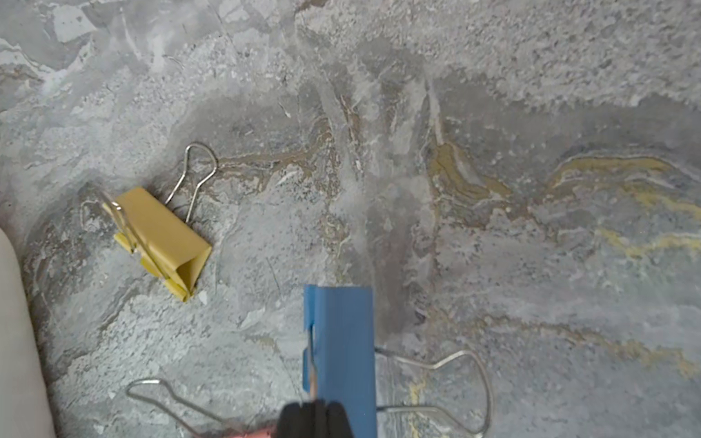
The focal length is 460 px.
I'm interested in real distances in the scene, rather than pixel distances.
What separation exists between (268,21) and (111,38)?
97mm

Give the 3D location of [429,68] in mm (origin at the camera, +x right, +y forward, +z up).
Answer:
(28, 168, 52)

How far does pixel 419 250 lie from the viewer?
0.571 ft

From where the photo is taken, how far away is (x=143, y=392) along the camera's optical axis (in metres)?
0.229

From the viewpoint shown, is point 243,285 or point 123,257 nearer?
point 243,285

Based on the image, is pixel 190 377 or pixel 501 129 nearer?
pixel 501 129

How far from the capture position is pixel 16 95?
10.14 inches

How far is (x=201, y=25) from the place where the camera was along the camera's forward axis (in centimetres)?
20.5

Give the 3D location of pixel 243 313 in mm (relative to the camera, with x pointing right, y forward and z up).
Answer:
(-48, 204, -37)

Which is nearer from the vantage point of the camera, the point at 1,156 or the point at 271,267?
the point at 271,267

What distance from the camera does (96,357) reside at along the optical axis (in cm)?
24.1

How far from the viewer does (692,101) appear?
0.141m

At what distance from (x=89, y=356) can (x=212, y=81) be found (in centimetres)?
15.1

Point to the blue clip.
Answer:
[340, 341]

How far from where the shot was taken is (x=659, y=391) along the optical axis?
0.150 meters

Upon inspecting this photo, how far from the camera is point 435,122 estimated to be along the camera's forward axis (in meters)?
0.168

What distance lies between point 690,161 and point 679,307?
40 mm

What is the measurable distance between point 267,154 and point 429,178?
7.0 cm
